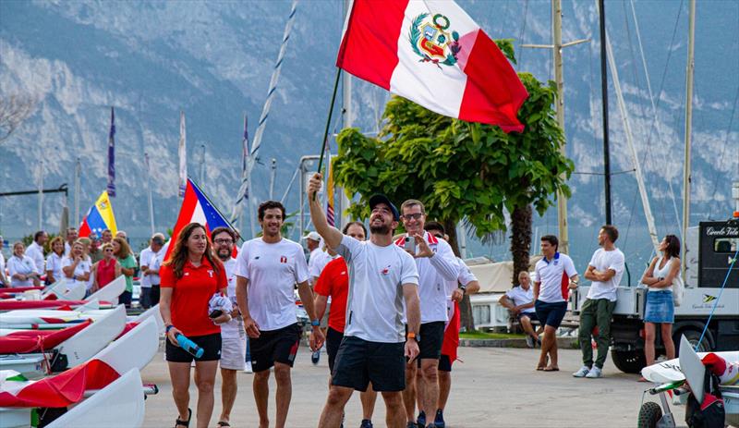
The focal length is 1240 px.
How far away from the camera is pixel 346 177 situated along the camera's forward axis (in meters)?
23.8

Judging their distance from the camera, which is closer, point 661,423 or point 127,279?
point 661,423

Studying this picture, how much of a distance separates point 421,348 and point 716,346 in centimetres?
793

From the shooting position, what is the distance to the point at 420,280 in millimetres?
11508

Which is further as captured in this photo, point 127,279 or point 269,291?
point 127,279

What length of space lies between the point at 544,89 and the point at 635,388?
849 cm

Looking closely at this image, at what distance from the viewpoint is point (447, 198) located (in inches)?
891

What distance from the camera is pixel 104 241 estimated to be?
24.6 m

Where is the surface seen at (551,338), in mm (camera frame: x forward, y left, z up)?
(18094, -2649, -1820)

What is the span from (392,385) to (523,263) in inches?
738

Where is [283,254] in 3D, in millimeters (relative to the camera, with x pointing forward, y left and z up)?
(11023, 768, -361)

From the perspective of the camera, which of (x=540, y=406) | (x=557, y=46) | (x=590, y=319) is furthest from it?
(x=557, y=46)

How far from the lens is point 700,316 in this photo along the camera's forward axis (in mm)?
17891

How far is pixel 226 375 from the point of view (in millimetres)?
11664

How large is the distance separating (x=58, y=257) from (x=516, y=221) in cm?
990

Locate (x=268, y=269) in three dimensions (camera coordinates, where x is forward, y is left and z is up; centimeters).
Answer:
(1095, 89, -49)

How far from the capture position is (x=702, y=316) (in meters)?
17.9

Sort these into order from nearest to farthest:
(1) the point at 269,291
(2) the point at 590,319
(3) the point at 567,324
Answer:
(1) the point at 269,291 < (2) the point at 590,319 < (3) the point at 567,324

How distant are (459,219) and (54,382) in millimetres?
16440

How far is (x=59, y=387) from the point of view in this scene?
284 inches

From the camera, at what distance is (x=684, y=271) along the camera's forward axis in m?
20.5

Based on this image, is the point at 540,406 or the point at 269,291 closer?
the point at 269,291

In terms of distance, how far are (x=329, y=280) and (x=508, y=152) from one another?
1152 cm
